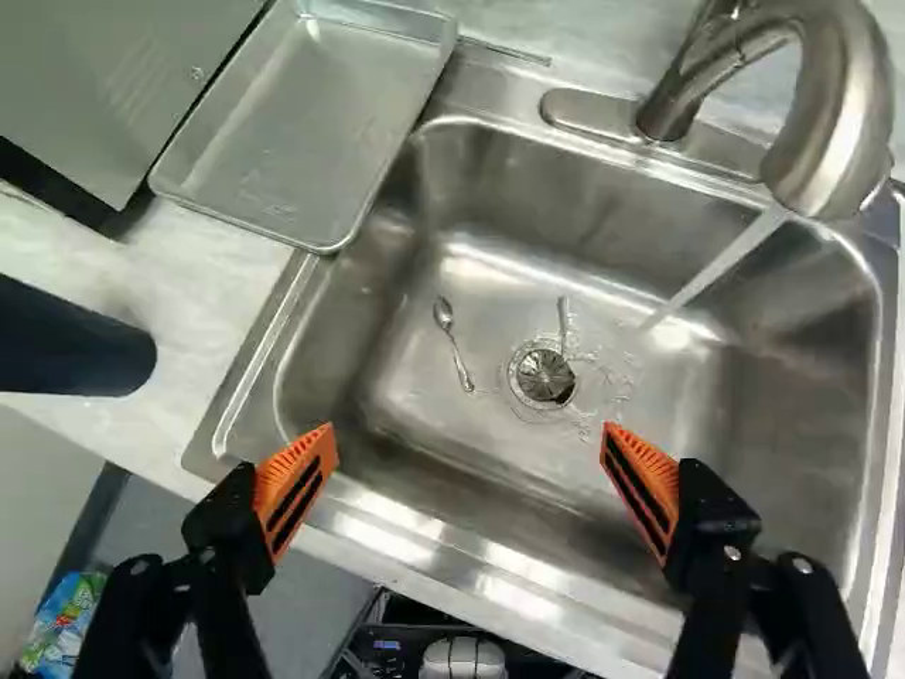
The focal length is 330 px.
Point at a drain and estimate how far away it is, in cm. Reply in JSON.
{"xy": [545, 378], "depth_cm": 50.5}
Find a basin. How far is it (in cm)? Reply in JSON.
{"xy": [555, 236], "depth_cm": 46.3}
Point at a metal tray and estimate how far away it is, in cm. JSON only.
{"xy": [290, 142], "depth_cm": 35.9}
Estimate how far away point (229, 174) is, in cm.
34.8
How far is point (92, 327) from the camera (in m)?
0.241
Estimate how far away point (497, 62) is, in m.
0.374
